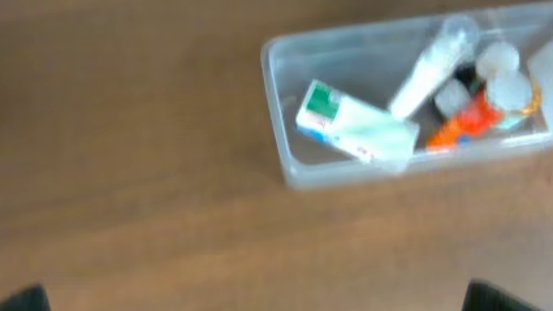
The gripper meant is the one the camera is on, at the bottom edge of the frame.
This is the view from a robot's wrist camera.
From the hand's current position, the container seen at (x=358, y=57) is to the right.
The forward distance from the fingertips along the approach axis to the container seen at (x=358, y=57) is 0.36 m.
